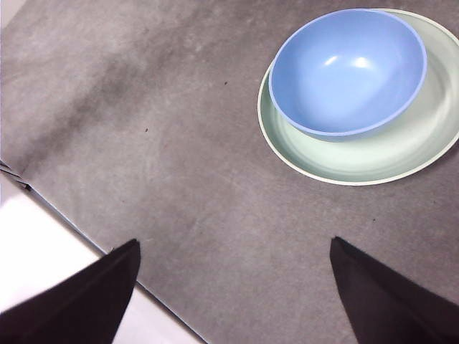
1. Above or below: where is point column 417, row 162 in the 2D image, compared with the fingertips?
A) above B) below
A
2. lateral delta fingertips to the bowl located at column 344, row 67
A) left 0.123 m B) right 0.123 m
B
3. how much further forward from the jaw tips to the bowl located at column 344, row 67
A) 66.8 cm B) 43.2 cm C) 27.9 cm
C
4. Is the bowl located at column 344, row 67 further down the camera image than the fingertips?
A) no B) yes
A
